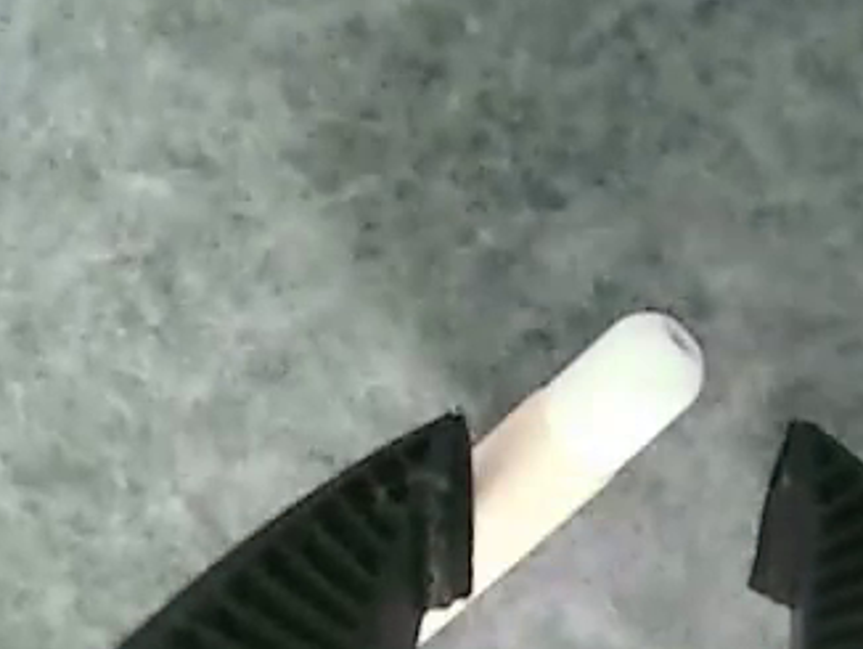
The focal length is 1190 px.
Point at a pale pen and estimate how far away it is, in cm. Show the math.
Location: (567, 438)
Opposite edges: (499, 425), (577, 512)
Span in pixels = √((577 − 499)² + (512 − 425)²) = 117 px
Real span ≈ 1.2 cm
Distance = focal length × real span ÷ span in pixels = 1190 × 1.2 ÷ 117 = 12.2 cm
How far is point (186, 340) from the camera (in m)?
0.138
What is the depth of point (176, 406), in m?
0.140
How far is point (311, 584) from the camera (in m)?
0.102
